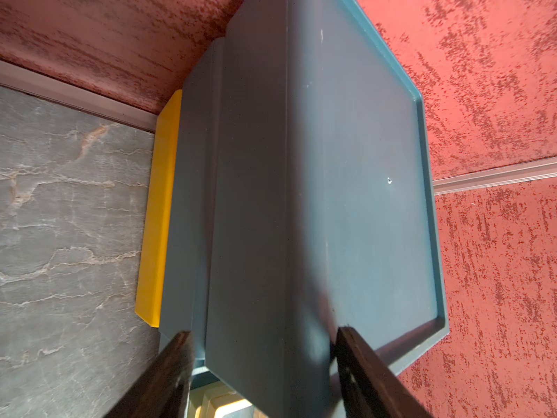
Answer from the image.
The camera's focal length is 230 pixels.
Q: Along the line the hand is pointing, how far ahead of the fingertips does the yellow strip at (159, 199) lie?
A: 13.5 cm
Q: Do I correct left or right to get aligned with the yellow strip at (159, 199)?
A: left
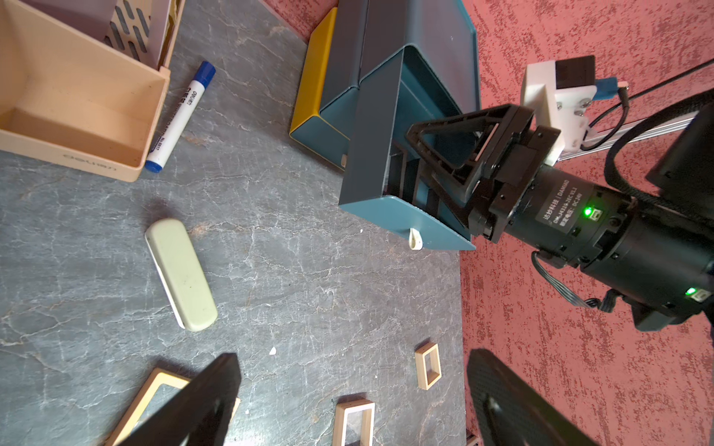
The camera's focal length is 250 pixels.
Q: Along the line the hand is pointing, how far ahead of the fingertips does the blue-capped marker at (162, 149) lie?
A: 20.1 cm
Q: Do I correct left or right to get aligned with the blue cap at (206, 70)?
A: left
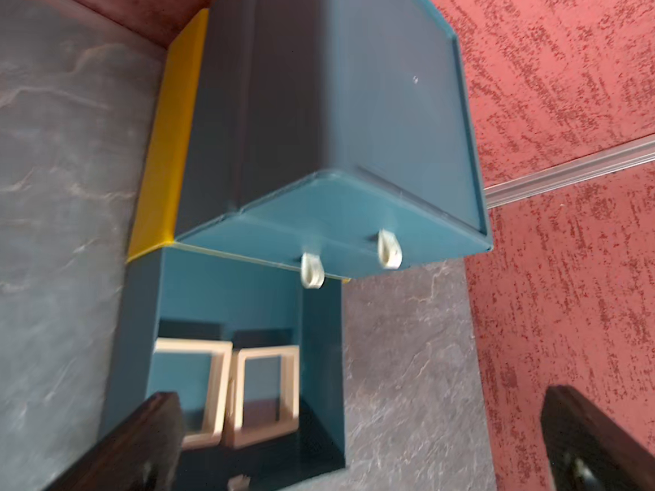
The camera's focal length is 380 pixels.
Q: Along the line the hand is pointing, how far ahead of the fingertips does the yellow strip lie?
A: 20.8 cm
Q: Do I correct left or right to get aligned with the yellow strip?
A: left
